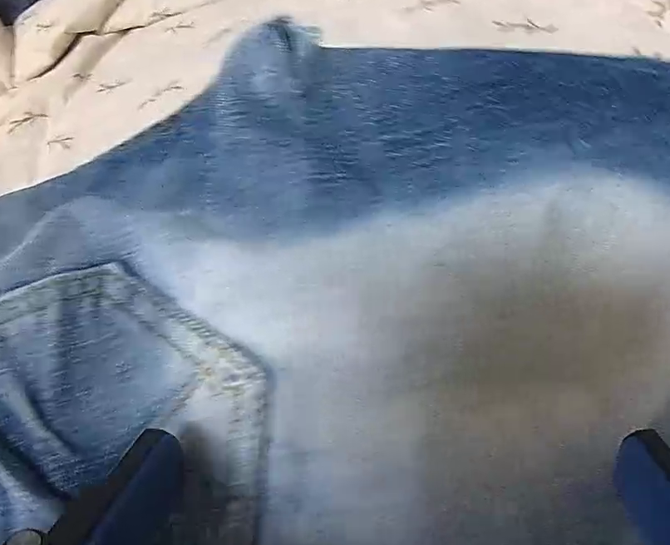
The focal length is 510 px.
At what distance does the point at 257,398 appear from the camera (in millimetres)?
112

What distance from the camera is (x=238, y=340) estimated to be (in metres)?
0.118

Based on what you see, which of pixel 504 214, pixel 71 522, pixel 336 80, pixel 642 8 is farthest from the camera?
pixel 642 8

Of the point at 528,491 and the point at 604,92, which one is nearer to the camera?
the point at 528,491

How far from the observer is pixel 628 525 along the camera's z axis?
3.51 inches

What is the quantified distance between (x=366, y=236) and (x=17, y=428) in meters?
0.108

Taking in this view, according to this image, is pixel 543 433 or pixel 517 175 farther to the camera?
pixel 517 175

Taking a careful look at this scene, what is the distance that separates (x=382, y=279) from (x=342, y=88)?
0.218 feet

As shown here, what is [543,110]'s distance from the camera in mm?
131

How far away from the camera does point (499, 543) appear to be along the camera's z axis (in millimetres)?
93

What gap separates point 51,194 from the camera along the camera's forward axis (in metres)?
0.159

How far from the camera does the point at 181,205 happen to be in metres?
0.142

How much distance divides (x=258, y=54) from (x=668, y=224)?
0.130m

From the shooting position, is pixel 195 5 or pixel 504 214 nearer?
pixel 504 214

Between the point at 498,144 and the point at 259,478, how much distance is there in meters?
0.105

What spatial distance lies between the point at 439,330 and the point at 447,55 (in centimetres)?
8.6

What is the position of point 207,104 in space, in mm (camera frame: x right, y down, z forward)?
(-44, -57, 163)

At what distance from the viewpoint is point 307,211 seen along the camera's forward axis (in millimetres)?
135

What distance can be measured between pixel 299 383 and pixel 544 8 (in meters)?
0.197

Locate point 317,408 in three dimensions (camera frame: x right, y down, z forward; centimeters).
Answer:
(-0.4, 3.0, 10.9)

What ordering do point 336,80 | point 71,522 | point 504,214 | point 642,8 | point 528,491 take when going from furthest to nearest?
point 642,8 → point 336,80 → point 504,214 → point 528,491 → point 71,522

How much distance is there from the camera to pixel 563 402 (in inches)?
3.97

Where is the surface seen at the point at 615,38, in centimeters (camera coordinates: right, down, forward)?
(11.5, -10.1, 17.5)
